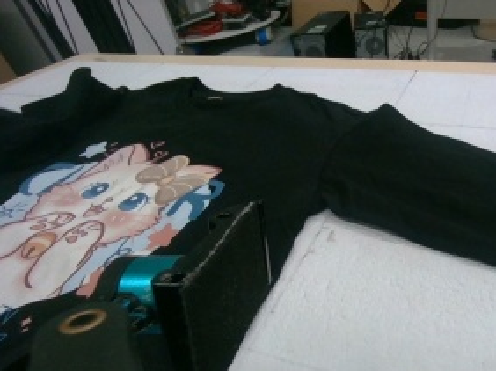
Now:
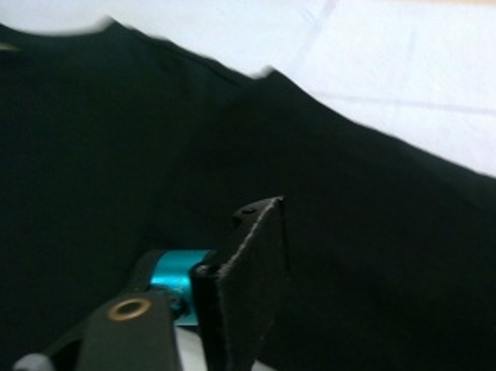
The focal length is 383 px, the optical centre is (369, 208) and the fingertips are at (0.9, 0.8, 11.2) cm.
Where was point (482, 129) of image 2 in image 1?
out of view
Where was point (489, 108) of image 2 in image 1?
out of view
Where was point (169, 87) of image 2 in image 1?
[319, 116]
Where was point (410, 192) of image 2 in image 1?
[470, 165]
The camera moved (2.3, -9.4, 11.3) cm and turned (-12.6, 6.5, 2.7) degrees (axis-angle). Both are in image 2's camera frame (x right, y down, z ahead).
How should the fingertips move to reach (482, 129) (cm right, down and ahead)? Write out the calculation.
In image 1: out of view, so can't triangulate
Depth by eye: about 20.8 cm
Right of the camera = (x - centre x) * depth / focal length = (482 - 369) * 20.8 / 383 = 6.1 cm
Down from the camera = (y - centre y) * depth / focal length = (129 - 208) * 20.8 / 383 = -4.3 cm
Offset = (right, down, depth) - fingertips = (6.1, -4.3, 20.8) - (0.9, 0.8, 11.2) = (5.2, -5.1, 9.6) cm
Would closing now pinch that exact spot? no
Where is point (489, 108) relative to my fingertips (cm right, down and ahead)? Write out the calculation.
In image 1: out of view, so can't triangulate
Depth by eye: about 21.8 cm
Right of the camera = (x - centre x) * depth / focal length = (489 - 369) * 21.8 / 383 = 6.8 cm
Down from the camera = (y - centre y) * depth / focal length = (108 - 208) * 21.8 / 383 = -5.7 cm
Offset = (right, down, depth) - fingertips = (6.8, -5.7, 21.8) - (0.9, 0.8, 11.2) = (5.9, -6.5, 10.6) cm
Would closing now pinch that exact spot? no
